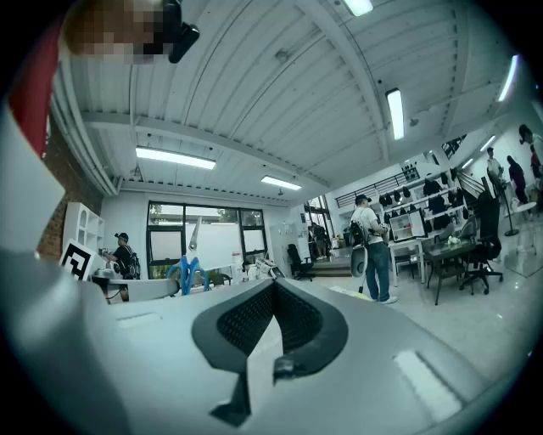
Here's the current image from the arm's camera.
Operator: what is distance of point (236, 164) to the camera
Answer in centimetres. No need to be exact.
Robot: 240cm
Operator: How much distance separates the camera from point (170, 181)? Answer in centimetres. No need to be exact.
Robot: 242cm
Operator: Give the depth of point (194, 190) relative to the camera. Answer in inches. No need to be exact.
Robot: 116in
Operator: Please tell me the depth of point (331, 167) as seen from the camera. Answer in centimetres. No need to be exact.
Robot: 299cm
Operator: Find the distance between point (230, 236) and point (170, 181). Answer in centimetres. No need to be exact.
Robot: 214cm
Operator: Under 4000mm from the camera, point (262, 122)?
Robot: Yes
